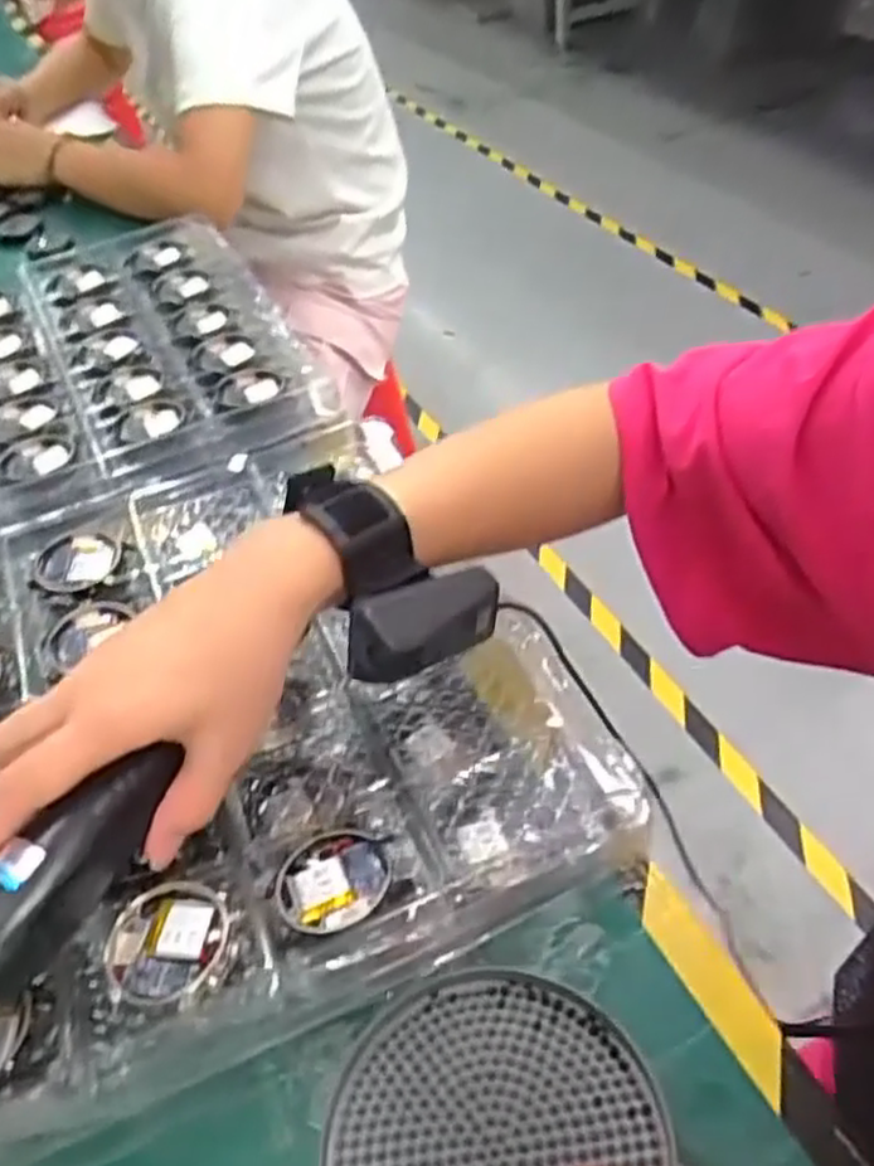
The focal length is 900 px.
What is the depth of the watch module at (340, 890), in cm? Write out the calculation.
Endpoints: (276, 881), (391, 881)
Real span ≈ 4.4 cm
Span in the image = 391 − 276 = 115 px
Depth = focal length × real span ÷ span in the image = 900 × 4.4 ÷ 115 = 34.4 cm
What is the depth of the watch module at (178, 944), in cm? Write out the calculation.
Endpoints: (104, 949), (237, 949)
Real span ≈ 5.0 cm
Span in the image = 237 − 104 = 133 px
Depth = focal length × real span ÷ span in the image = 900 × 5.0 ÷ 133 = 33.8 cm
